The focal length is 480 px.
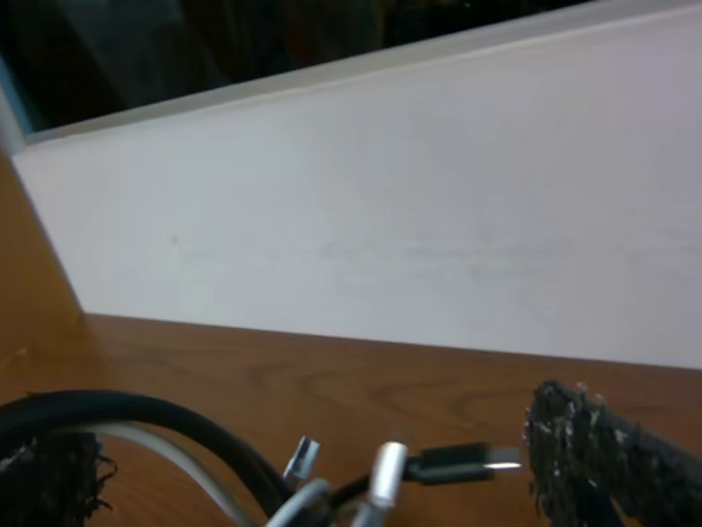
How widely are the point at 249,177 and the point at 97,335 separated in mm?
488

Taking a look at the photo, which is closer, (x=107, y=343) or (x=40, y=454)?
(x=40, y=454)

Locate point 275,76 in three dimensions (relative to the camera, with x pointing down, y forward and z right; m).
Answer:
(-0.249, 0.625, -0.101)

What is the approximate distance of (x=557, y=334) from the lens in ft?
1.93

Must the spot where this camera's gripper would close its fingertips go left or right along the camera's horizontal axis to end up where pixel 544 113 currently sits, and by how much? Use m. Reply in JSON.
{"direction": "right", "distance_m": 0.201}

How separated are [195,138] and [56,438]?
2.138 ft

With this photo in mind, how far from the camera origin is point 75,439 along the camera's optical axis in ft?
0.26

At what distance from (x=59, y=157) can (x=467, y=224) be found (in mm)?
714

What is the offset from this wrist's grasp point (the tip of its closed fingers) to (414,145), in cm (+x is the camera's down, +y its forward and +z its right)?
(-16.9, 45.7, 8.1)

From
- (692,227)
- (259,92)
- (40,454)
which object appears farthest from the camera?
(259,92)

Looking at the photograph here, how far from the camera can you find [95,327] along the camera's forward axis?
0.92m

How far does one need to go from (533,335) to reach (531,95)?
0.28m

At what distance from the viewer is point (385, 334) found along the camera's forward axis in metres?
0.69

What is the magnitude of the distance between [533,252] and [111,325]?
77.6 cm

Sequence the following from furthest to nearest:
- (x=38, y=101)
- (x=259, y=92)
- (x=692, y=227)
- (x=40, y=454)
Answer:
(x=38, y=101)
(x=259, y=92)
(x=692, y=227)
(x=40, y=454)

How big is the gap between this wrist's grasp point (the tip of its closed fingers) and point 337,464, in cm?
44.6

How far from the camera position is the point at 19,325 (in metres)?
0.86

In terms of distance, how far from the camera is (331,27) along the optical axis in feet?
1.91

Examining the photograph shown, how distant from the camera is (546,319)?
58.6cm

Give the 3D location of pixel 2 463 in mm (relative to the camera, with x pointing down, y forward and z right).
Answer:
(30, 65, -52)

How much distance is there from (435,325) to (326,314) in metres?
0.16

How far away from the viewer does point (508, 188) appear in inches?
21.06

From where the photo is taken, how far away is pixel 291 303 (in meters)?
0.73

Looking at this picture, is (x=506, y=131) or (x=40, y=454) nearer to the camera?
(x=40, y=454)

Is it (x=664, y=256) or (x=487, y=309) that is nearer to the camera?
(x=664, y=256)

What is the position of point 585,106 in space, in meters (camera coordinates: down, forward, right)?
(-0.151, 0.475, 0.223)

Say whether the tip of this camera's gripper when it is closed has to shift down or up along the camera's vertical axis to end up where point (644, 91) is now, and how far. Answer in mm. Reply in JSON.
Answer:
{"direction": "up", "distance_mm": 191}
